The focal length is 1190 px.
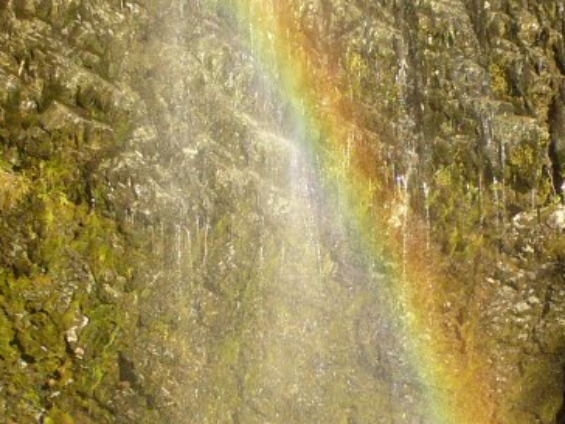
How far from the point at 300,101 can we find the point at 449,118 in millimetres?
2682

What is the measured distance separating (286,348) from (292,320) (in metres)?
0.49

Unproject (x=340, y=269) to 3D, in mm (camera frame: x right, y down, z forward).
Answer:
(1027, 1006, 20904)

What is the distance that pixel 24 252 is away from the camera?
1912 cm

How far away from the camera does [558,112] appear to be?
70.6 feet

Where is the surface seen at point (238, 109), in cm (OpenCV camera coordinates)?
(-73, -174, 2060)

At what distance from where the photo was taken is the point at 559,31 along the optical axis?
71.2ft

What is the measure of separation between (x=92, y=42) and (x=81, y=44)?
0.17 m

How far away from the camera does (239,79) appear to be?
2074 centimetres

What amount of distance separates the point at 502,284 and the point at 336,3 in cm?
587

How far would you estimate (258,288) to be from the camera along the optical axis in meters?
20.3

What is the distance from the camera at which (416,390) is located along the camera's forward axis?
20959mm

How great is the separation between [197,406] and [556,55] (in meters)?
9.03

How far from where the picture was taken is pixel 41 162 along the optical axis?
19.3 metres

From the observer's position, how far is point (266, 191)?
20.4m

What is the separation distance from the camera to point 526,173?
2122 cm

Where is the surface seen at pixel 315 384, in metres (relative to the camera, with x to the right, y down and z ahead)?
(0.58, 2.97, 20.56)

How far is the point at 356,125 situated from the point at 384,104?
62 centimetres
